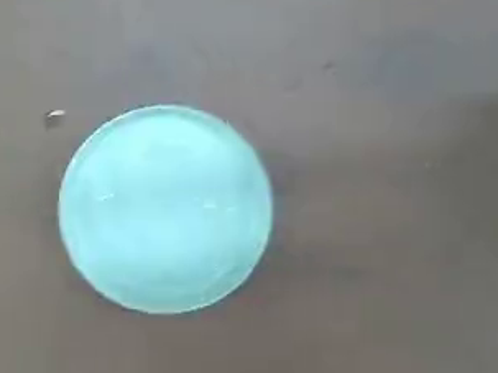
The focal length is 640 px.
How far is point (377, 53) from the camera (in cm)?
54.9
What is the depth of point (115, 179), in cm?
56.1
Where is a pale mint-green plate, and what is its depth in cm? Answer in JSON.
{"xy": [165, 199], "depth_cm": 56.7}
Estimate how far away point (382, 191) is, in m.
0.57
